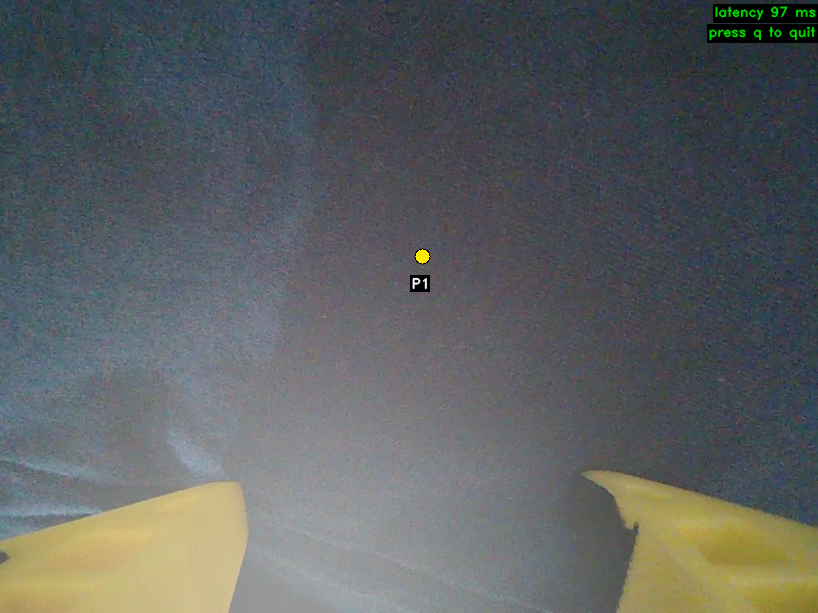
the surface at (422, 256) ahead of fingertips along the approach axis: 0.5 cm.
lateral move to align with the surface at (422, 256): Right: 0.2 cm.
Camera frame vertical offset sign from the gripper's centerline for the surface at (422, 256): Up.
